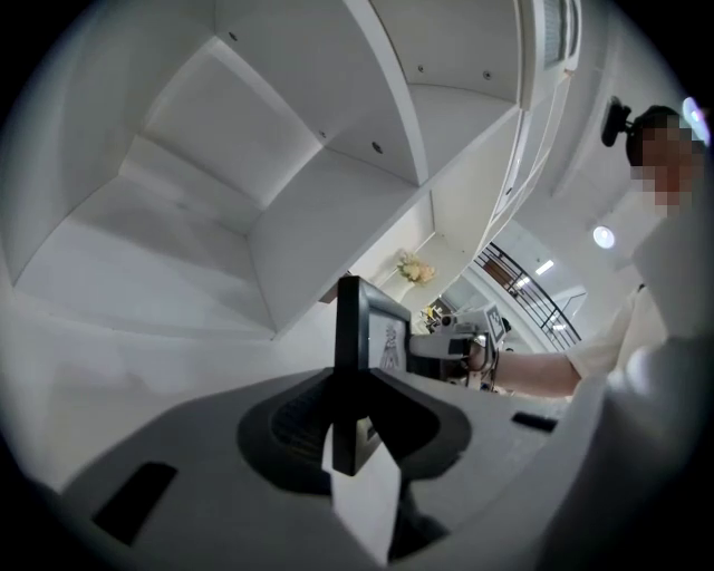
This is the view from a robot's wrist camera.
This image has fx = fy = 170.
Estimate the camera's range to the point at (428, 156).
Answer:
15.2 centimeters
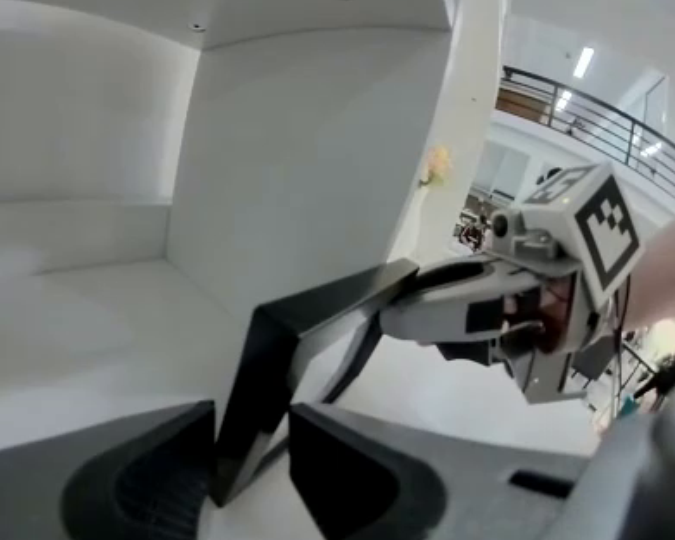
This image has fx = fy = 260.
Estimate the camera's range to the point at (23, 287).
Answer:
11.1 centimeters
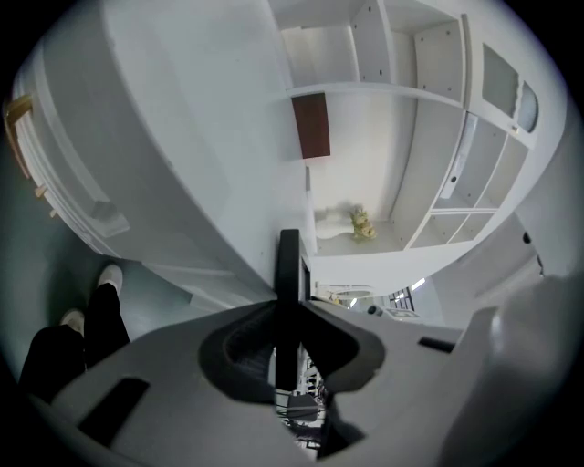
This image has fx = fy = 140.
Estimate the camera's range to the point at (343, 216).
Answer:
81.5 centimeters
